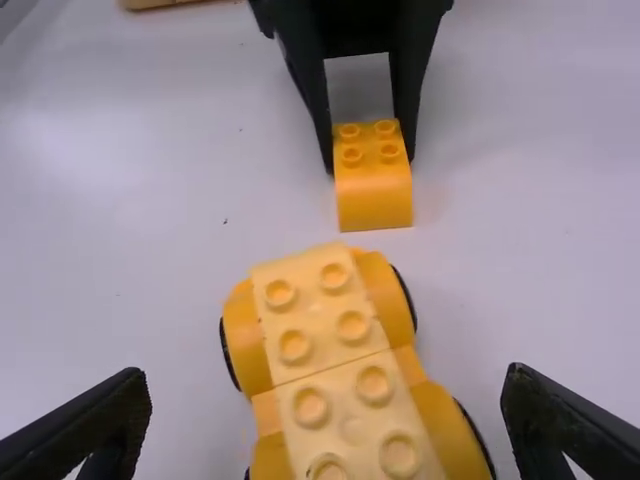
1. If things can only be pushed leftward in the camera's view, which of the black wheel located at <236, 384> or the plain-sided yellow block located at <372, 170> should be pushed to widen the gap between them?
the black wheel
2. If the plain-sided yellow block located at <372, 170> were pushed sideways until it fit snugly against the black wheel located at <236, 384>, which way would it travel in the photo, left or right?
left
